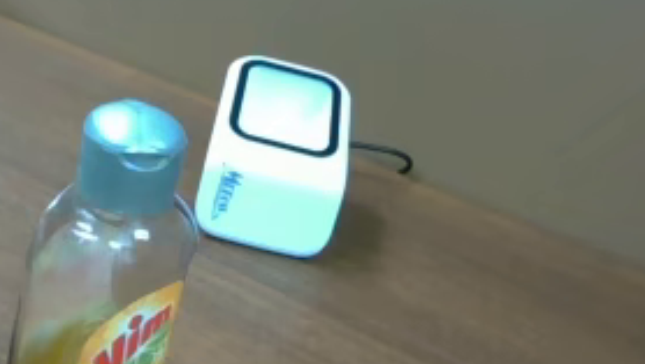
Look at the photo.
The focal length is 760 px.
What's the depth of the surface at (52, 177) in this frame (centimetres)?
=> about 48.5 cm
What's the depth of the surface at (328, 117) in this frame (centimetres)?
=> about 51.2 cm
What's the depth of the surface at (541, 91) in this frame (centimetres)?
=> about 59.5 cm
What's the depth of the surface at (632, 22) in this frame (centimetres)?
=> about 55.7 cm
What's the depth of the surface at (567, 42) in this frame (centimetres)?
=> about 57.6 cm
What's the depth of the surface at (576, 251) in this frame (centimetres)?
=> about 61.7 cm
